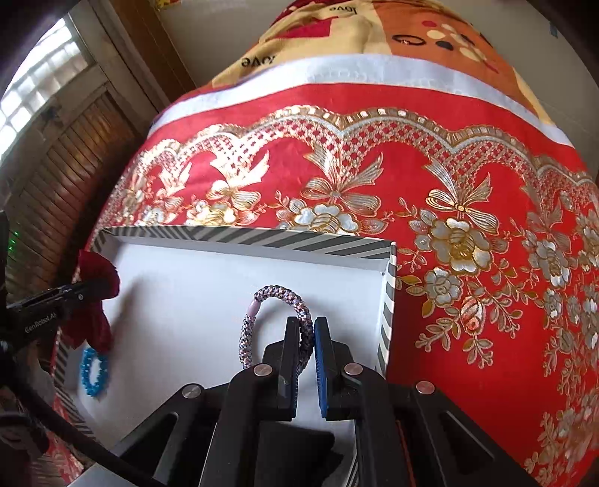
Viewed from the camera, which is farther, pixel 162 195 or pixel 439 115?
pixel 162 195

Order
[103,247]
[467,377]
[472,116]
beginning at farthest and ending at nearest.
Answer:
[103,247] → [472,116] → [467,377]

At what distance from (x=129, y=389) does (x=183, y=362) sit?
0.259ft

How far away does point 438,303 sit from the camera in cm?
12.9

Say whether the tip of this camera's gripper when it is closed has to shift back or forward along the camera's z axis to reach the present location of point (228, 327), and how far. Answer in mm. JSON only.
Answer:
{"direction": "forward", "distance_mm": 22}

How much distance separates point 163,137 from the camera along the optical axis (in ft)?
0.90

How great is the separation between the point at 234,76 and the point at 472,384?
1.404ft

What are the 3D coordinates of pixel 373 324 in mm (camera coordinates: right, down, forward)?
(43, 35, 131)

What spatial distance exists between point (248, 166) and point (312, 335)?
0.18 m

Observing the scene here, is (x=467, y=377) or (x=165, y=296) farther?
(x=165, y=296)

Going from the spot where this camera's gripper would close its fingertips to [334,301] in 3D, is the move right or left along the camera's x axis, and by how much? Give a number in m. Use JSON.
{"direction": "right", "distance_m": 0.020}

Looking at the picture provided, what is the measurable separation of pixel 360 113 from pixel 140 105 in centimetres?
61.0

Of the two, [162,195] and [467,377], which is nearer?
[467,377]

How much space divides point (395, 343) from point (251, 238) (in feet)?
0.37

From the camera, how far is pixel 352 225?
0.555 ft

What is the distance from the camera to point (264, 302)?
15.3cm

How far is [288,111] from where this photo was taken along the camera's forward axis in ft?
0.67

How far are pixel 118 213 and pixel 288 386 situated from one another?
388mm

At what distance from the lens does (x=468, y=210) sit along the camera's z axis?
14.9 cm

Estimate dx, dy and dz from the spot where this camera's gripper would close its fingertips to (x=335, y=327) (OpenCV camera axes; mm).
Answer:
(19, 1, 7)

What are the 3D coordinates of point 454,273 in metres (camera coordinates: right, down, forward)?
(0.105, 0.005, 0.134)

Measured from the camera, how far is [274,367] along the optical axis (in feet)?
0.27

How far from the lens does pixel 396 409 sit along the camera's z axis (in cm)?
6.3

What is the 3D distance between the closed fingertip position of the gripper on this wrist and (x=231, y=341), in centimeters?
5.4

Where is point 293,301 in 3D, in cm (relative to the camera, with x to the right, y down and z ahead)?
(-0.5, 2.0, 13.0)

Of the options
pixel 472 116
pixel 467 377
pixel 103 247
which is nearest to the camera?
pixel 467 377

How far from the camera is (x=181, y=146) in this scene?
0.26 metres
